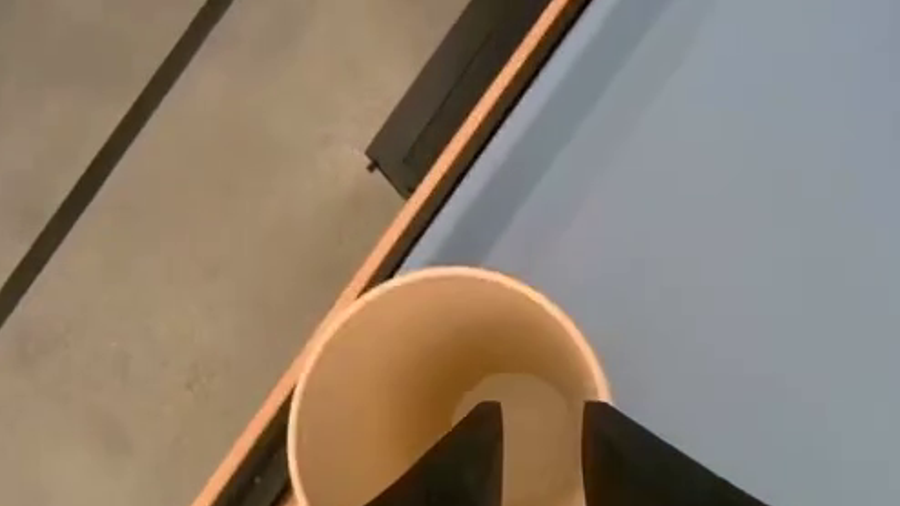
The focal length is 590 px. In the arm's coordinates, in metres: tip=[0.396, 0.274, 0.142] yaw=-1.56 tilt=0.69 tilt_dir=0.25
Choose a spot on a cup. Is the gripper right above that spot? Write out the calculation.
Cup: pixel (414, 348)
Spot straight below the gripper: (579, 477)
Offset right in the image ≈ -0.047 m
Offset up in the image ≈ 0.037 m
Image right, in the arm's axes = (cos(yaw), sin(yaw)) = (cos(-1.56), sin(-1.56)) = (0.011, -1.000)
Image up, in the arm's axes = (-sin(yaw), cos(yaw)) = (1.000, 0.011)
Move = offset right × image right + offset up × image up = -0.047 × (0.011, -1.000) + 0.037 × (1.000, 0.011) = (0.036, 0.047) m
Target = tip + move = (0.396, 0.274) + (0.036, 0.047) = (0.432, 0.321) m
Distance to move = √(0.036² + 0.047²) = 0.059 m
Lined up (within 0.02 m)? 0.059 ≥ 0.02, so no
